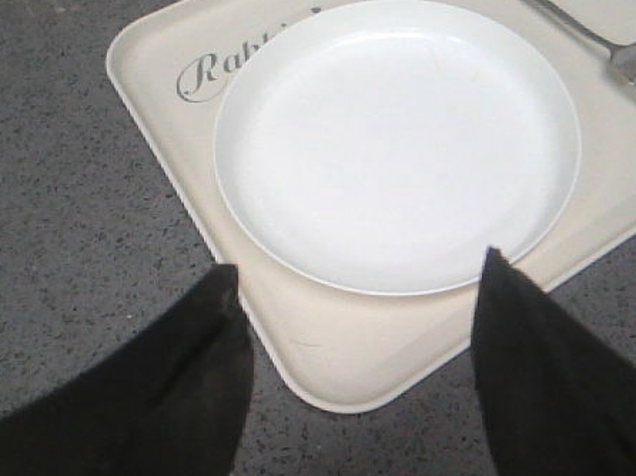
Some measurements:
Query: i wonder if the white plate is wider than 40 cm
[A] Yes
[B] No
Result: B
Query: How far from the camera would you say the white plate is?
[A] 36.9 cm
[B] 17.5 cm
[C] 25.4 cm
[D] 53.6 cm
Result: A
